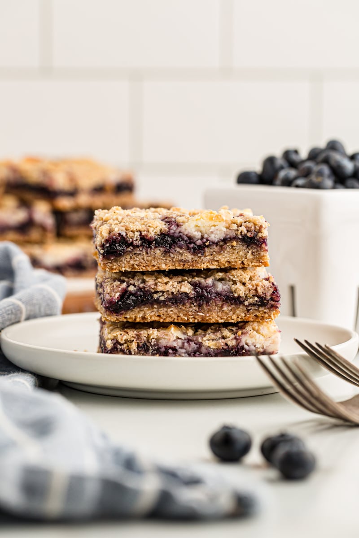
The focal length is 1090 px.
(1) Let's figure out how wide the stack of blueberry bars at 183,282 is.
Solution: I'd estimate 66mm.
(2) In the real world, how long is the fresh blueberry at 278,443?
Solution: 14mm or so.
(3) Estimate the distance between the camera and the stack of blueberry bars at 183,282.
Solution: It's roughly 490mm from the lens.
